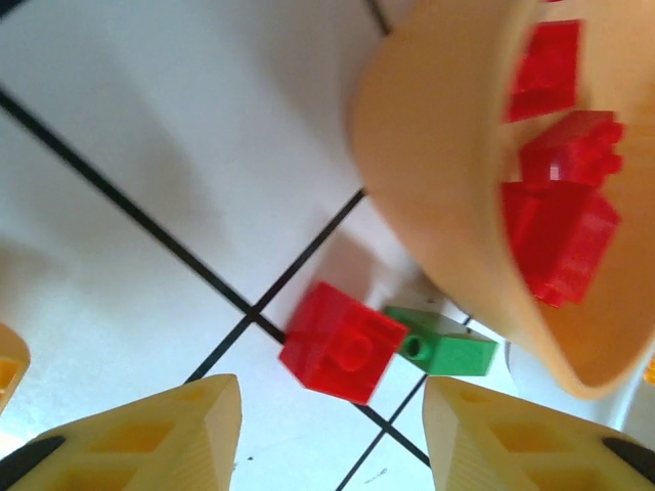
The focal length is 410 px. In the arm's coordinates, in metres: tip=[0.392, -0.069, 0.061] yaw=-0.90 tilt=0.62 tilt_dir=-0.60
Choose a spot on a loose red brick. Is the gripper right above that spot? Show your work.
Loose red brick: pixel (343, 343)
Spot straight below the gripper: (241, 313)
Offset right in the image ≈ 0.025 m
Offset up in the image ≈ -0.008 m
Image right, in the arm's axes = (cos(yaw), sin(yaw)) = (cos(-0.90), sin(-0.90)) = (0.622, -0.783)
Image up, in the arm's axes = (-sin(yaw), cos(yaw)) = (0.783, 0.622)
Move = offset right × image right + offset up × image up = 0.025 × (0.622, -0.783) + (-0.008) × (0.783, 0.622) = (0.009, -0.025) m
New position = tip + move = (0.392, -0.069) + (0.009, -0.025) = (0.401, -0.094) m
Distance to move = √(0.009² + (-0.025)²) = 0.027 m
Lined up (within 0.02 m)? 0.027 ≥ 0.02, so no
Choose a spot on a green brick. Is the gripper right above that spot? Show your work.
Green brick: pixel (445, 347)
Spot straight below the gripper: (241, 313)
Offset right in the image ≈ 0.068 m
Offset up in the image ≈ -0.019 m
Image right, in the arm's axes = (cos(yaw), sin(yaw)) = (cos(-0.90), sin(-0.90)) = (0.622, -0.783)
Image up, in the arm's axes = (-sin(yaw), cos(yaw)) = (0.783, 0.622)
Move = offset right × image right + offset up × image up = 0.068 × (0.622, -0.783) + (-0.019) × (0.783, 0.622) = (0.027, -0.065) m
New position = tip + move = (0.392, -0.069) + (0.027, -0.065) = (0.419, -0.134) m
Distance to move = √(0.027² + (-0.065)²) = 0.070 m
Lined up (within 0.02 m)? 0.070 ≥ 0.02, so no
